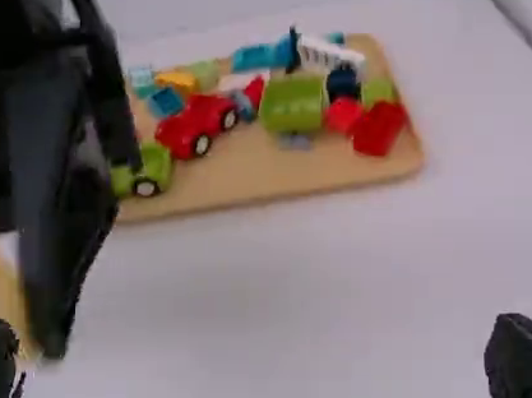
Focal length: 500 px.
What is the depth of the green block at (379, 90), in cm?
54.5
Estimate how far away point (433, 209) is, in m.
0.445
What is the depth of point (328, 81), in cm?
55.7
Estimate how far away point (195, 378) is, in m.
0.374
